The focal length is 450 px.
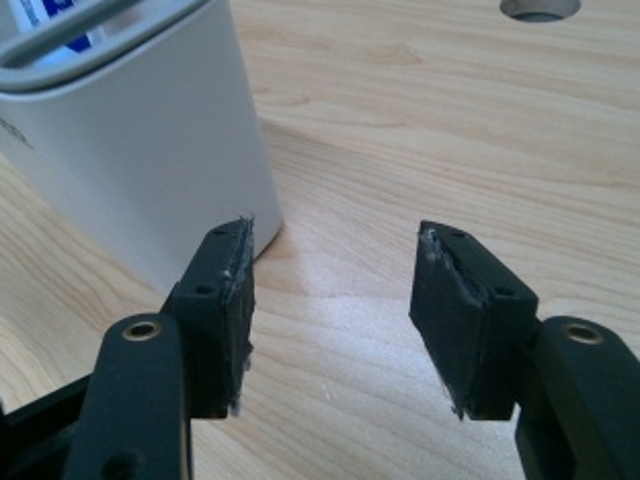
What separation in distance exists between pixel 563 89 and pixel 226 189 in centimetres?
19.9

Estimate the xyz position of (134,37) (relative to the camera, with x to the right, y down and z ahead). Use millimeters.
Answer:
(-47, -52, 111)

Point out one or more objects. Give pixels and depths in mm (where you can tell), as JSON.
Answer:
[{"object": "holder", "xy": [111, 140], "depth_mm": 121}, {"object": "packet", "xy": [58, 13]}]

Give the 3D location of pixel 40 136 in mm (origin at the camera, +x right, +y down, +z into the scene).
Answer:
(-77, -29, 118)

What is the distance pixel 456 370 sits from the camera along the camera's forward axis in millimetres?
85

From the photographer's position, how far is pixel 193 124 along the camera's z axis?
0.14m

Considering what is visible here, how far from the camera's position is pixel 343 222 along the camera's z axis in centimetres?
21.3

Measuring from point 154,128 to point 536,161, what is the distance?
6.99 inches

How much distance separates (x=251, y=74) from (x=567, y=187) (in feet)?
0.68

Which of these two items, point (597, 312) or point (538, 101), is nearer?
point (597, 312)

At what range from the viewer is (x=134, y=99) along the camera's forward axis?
0.390 ft

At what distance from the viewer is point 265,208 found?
19.2cm

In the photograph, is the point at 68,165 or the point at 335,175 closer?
the point at 68,165

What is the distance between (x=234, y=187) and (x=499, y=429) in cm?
12.5

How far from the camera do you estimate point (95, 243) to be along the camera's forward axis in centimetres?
22.7

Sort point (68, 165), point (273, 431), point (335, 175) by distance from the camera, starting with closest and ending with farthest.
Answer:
point (68, 165), point (273, 431), point (335, 175)

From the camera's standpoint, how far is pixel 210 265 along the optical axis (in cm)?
8.5

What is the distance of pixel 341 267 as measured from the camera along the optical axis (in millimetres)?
197
